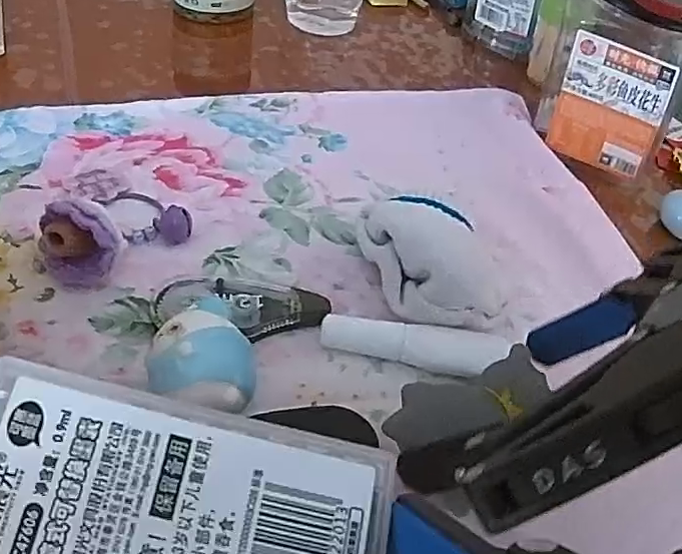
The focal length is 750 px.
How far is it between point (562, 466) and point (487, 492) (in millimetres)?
25

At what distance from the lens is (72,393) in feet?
0.45

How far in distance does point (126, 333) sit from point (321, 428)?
0.11 m

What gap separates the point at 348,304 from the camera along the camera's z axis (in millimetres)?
385

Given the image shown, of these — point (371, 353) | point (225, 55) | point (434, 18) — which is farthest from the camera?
point (434, 18)

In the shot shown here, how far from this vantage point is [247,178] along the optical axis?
1.474 feet

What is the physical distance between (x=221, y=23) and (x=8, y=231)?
30.2cm

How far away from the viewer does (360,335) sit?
1.162 ft

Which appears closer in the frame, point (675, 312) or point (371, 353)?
point (675, 312)

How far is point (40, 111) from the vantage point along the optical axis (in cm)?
46.8

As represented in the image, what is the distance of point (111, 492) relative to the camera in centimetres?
12.8

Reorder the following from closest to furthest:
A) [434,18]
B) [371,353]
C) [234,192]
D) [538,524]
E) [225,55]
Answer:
[538,524] < [371,353] < [234,192] < [225,55] < [434,18]

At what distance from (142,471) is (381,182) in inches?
13.93

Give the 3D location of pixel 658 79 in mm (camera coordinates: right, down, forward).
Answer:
(215, -129, 452)

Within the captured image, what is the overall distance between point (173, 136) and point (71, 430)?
0.36 metres

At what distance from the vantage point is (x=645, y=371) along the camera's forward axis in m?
0.19

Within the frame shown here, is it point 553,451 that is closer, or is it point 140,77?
point 553,451

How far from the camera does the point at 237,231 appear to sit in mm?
412

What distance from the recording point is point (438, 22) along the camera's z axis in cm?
67.1

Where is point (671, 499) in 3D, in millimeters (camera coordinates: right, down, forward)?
(166, 101, 327)

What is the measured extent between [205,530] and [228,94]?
0.43m

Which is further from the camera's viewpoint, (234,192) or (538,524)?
(234,192)

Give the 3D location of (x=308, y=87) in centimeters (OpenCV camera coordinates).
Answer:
(-2.0, -14.0, 54.3)
